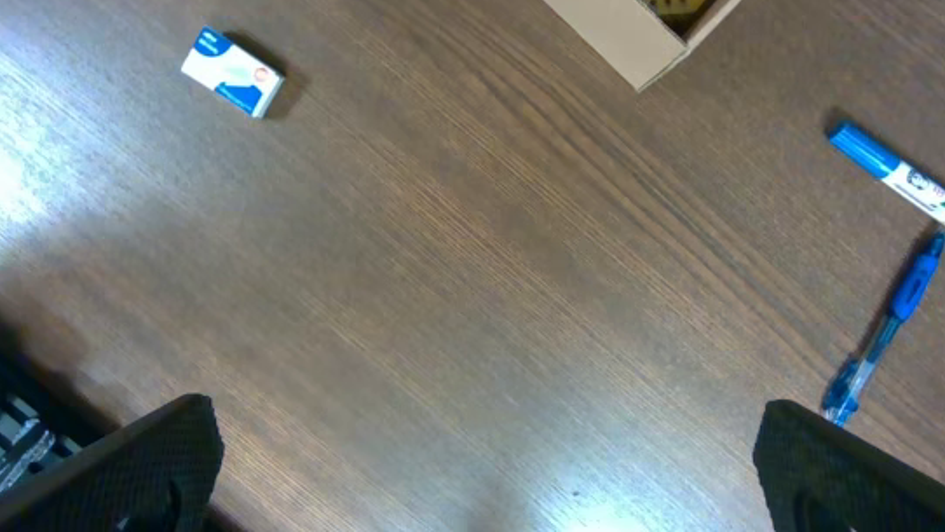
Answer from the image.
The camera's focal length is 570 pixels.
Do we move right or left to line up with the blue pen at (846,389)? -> Hmm, right.
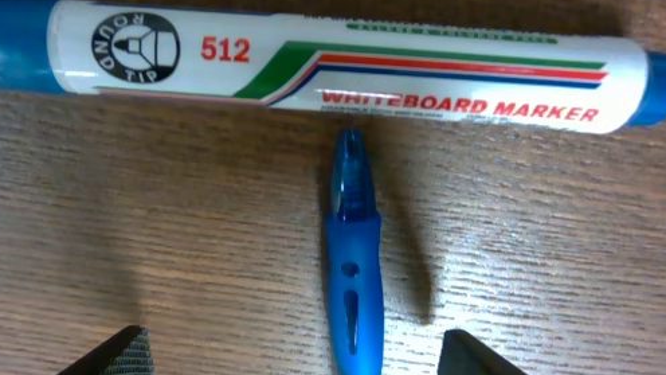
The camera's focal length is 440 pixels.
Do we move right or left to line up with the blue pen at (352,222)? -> Hmm, right.
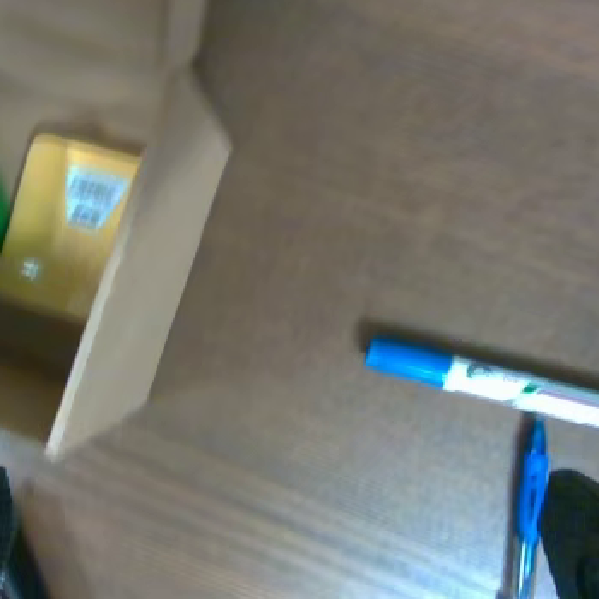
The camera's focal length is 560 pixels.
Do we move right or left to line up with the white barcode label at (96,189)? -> Hmm, left.
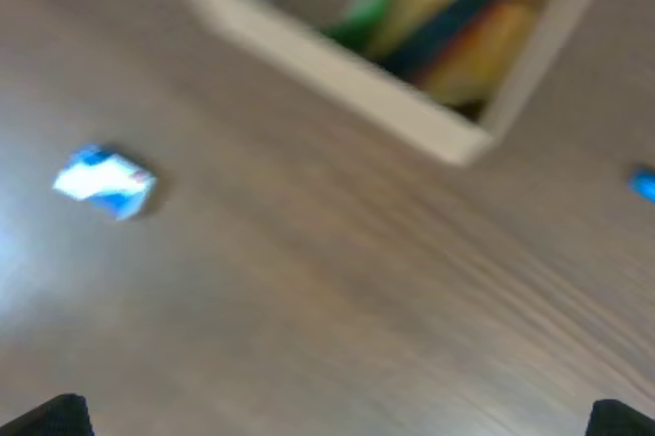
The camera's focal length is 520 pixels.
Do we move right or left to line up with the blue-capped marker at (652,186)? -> Hmm, right.
